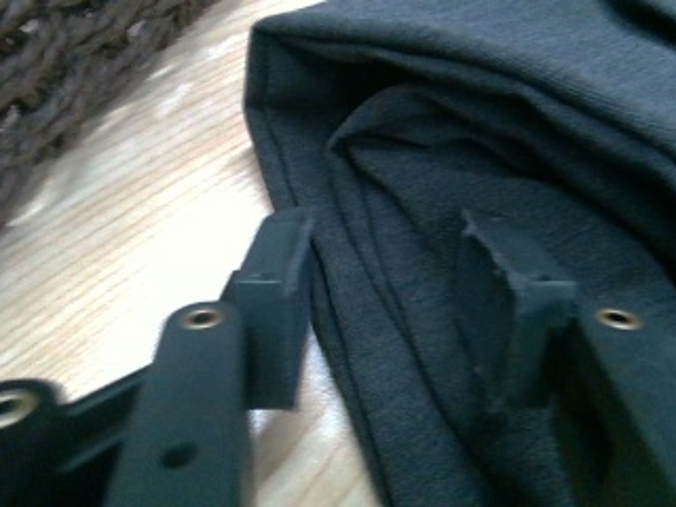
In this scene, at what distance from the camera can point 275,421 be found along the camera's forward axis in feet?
0.296

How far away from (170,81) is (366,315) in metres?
0.092

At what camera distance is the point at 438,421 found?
8.8 centimetres

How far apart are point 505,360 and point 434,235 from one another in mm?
35

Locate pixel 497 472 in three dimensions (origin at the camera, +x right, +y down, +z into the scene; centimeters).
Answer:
(3.0, 4.1, 8.4)

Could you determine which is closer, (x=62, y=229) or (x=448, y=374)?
(x=448, y=374)

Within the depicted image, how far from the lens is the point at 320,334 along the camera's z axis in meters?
0.096

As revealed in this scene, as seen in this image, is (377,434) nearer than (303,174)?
Yes

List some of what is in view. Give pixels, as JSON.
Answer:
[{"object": "garment", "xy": [543, 117]}]

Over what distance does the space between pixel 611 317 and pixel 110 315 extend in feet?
0.337

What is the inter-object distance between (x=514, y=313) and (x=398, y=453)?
35 millimetres

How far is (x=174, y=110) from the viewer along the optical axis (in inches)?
5.18

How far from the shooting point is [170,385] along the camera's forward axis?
58 millimetres

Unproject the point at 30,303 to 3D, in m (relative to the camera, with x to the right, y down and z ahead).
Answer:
(-0.071, 0.012, 0.108)

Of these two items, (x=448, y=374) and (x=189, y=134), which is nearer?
(x=448, y=374)

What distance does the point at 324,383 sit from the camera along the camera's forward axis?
0.094 m

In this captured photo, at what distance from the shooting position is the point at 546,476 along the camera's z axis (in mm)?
81

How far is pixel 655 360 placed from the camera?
6.1 centimetres
